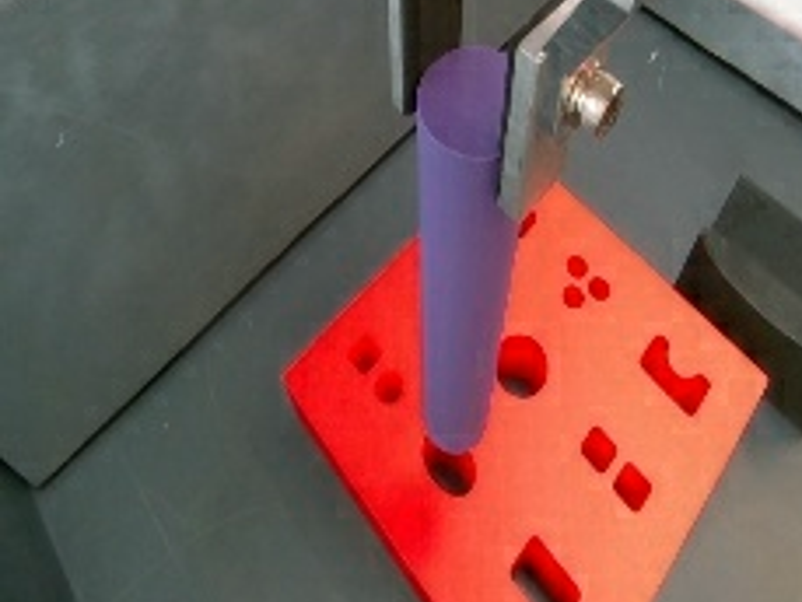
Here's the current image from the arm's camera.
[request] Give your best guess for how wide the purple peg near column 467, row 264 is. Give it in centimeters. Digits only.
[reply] 2.9
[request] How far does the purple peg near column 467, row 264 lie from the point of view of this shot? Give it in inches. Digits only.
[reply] 6.7
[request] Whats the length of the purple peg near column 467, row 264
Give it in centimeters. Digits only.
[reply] 16.0
